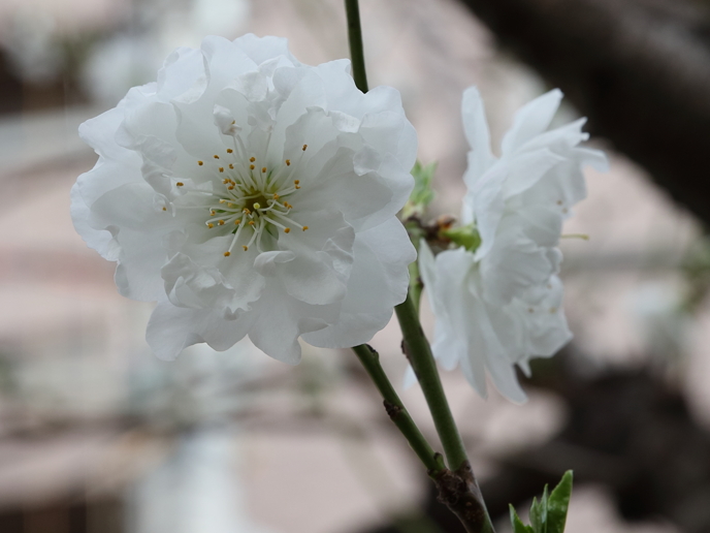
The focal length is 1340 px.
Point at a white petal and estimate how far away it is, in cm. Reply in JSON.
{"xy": [370, 286], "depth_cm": 16.5}
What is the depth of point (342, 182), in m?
0.171
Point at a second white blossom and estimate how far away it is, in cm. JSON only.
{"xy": [508, 247], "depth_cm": 19.2}
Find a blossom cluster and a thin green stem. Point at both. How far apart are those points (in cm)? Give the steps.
Blossom cluster: pixel (321, 212), depth ≈ 17.3 cm
Thin green stem: pixel (429, 382), depth ≈ 16.2 cm
Gap in the image plane ≈ 2.5 cm
Depth gap = 17.3 - 16.2 = 1.1 cm
Straight-line distance = sqrt(gap in the image plane^2 + depth gap^2) = sqrt(2.5^2 + 1.1^2) = 2.7 cm
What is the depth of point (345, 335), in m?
0.165
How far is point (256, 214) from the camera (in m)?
0.186
